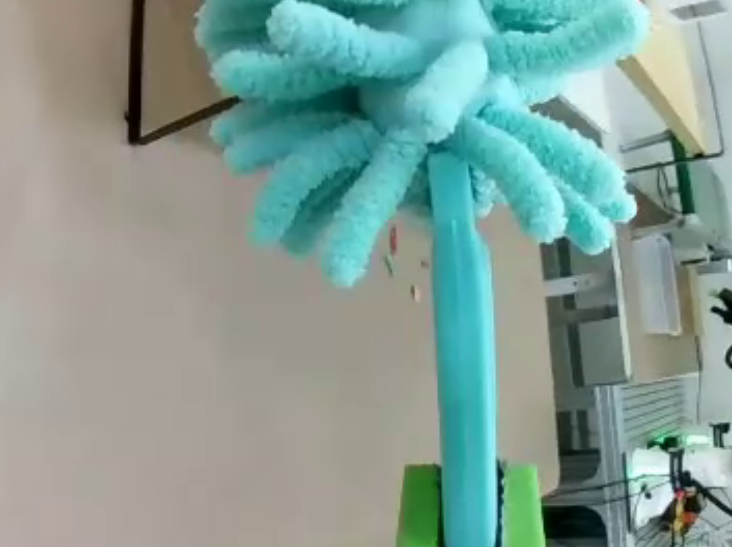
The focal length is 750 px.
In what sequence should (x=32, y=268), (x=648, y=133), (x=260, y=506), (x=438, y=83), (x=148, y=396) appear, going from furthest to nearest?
1. (x=648, y=133)
2. (x=260, y=506)
3. (x=148, y=396)
4. (x=32, y=268)
5. (x=438, y=83)

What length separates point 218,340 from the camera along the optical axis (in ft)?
1.944

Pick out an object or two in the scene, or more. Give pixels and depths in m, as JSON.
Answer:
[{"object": "turquoise fluffy duster", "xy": [413, 11], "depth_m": 0.121}]

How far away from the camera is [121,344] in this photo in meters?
0.511

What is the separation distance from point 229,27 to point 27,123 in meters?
0.401

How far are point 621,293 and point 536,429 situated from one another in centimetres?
98.0

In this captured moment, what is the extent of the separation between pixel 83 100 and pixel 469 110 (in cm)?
45.8

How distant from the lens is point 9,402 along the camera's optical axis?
0.430 metres

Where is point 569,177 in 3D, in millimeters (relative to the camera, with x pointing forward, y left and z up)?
(135, -38, 18)

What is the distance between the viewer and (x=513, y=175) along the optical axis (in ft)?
0.406

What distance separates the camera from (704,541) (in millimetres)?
2434

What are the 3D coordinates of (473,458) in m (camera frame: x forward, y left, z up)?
(0.120, -0.018, -0.030)

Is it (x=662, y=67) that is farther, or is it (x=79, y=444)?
(x=662, y=67)

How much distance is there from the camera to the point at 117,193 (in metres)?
0.529

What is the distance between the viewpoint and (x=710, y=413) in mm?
3077

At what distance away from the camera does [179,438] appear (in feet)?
1.779

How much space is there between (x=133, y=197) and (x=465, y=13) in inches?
18.19

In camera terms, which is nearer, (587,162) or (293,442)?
(587,162)
